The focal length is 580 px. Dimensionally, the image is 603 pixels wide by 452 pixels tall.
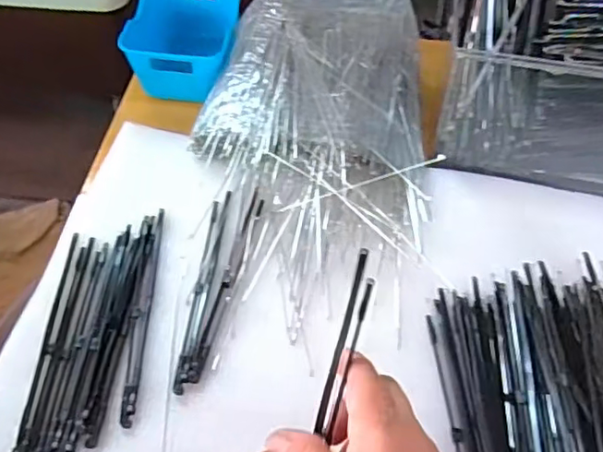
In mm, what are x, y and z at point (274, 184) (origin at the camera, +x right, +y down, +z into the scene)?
(-23, -35, 492)

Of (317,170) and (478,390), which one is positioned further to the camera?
(317,170)

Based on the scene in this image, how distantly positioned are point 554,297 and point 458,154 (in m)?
0.16

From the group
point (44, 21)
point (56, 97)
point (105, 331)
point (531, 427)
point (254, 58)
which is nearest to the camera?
point (531, 427)

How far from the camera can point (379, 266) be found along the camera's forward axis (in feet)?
1.53

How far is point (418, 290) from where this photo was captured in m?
0.46

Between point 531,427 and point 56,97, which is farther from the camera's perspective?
point 56,97

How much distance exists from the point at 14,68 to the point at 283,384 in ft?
3.71

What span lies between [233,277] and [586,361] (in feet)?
0.83

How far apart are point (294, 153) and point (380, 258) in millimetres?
118

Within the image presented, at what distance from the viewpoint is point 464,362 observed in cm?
42.0

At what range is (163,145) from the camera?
0.53 m

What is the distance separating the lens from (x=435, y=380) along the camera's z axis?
414mm

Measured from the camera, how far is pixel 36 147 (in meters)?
1.30

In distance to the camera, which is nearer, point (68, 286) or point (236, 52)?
point (68, 286)

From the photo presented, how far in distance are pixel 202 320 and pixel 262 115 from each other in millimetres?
193

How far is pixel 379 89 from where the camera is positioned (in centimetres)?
55.4

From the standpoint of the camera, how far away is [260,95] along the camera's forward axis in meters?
0.53

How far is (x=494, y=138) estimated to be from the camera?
1.718ft

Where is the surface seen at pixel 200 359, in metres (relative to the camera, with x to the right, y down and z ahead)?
(-0.073, 0.096, 0.415)

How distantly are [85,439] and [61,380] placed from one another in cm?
4.8

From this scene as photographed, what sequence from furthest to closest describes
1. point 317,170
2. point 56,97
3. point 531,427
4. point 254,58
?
point 56,97 → point 254,58 → point 317,170 → point 531,427

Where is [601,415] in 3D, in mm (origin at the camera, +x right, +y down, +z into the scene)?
(179, 114, 356)
